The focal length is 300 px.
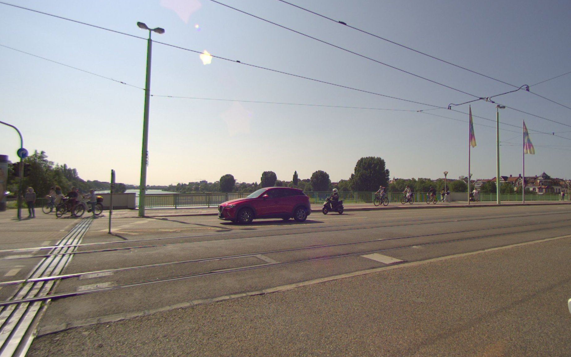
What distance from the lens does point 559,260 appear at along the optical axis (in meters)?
5.98

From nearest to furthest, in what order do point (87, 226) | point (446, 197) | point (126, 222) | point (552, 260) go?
point (552, 260) < point (87, 226) < point (126, 222) < point (446, 197)

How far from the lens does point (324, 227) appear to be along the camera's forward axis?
10362 mm

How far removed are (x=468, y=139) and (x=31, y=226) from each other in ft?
115

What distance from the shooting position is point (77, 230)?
1026 centimetres

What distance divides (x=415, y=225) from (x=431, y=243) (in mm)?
3514

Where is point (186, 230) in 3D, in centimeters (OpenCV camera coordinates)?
(-307, 156, 941)

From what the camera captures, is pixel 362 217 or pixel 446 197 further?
pixel 446 197

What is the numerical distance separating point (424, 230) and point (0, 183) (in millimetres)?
34745

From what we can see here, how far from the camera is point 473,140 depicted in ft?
102

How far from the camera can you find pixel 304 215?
533 inches

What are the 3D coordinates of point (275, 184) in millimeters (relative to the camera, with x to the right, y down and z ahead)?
(-460, 282, 13437)

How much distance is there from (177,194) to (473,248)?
784 inches

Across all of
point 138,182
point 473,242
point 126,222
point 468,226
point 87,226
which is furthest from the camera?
point 138,182

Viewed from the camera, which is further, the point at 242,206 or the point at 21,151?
the point at 21,151

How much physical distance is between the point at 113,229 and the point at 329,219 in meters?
8.02

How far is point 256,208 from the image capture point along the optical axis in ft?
41.8

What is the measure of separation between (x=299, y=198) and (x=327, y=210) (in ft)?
19.3

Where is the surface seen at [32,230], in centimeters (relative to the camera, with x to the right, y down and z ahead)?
(-803, 159, 972)

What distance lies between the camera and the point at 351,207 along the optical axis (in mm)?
22272

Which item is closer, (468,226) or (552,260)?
(552,260)

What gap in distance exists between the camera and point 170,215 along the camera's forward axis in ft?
53.7

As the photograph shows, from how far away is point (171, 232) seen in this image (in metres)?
9.37
